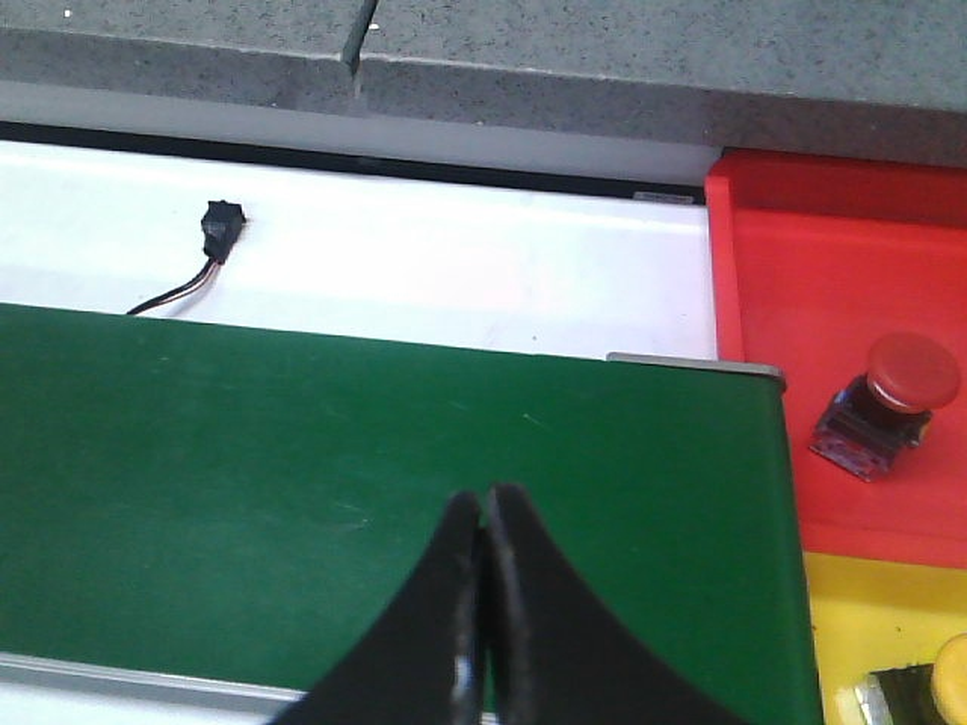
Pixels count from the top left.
1. Is a leftward sweep from the image centre the one that risks meeting the yellow cap near (948, 683)?
No.
2. If this photo were printed across a two-page spread, which page would the red button near (911, 373) be on, left or right?
Right.
